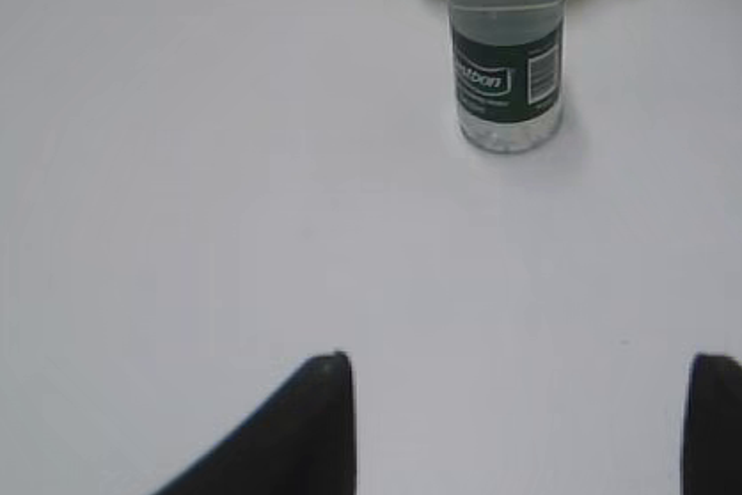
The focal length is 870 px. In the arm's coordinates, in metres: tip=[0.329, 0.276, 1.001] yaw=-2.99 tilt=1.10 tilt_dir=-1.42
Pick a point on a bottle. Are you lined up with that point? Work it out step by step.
Bottle: pixel (506, 22)
Where the gripper would land, going straight down: below the image
Offset right in the image ≈ -0.001 m
Offset up in the image ≈ 0.274 m
Image right, in the arm's axes = (cos(yaw), sin(yaw)) = (cos(-2.99), sin(-2.99)) = (-0.989, -0.151)
Image up, in the arm's axes = (-sin(yaw), cos(yaw)) = (0.151, -0.989)
Move = offset right · image right + offset up · image up = -0.001 · (-0.989, -0.151) + 0.274 · (0.151, -0.989) = (0.042, -0.271) m
Goal = tip + move = (0.329, 0.276) + (0.042, -0.271) = (0.371, 0.005) m
Distance to move = √(0.042² + (-0.271)²) = 0.274 m
Lined up (within 0.02 m)? 0.274 ≥ 0.02, so no
